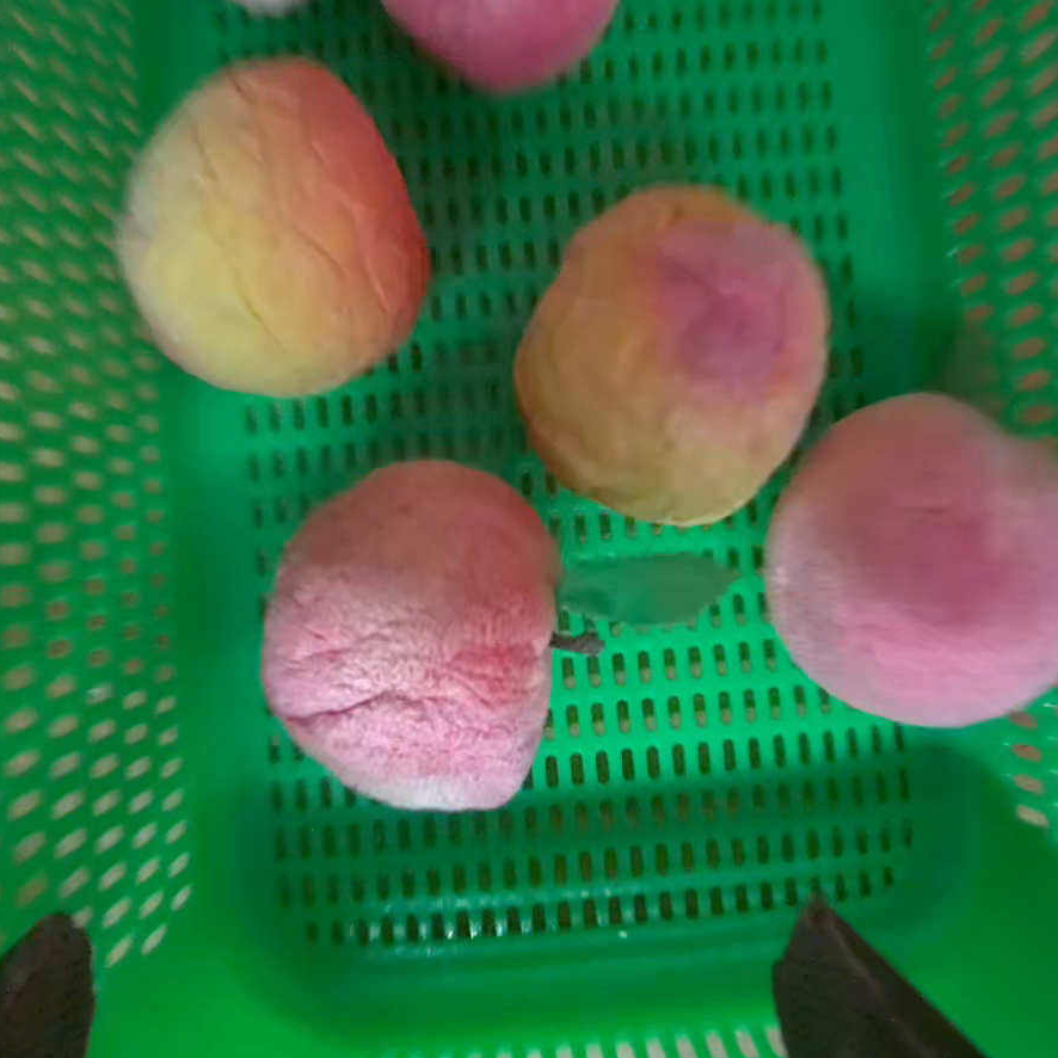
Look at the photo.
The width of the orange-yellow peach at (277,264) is 6 cm.
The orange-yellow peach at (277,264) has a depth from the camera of 16 cm.
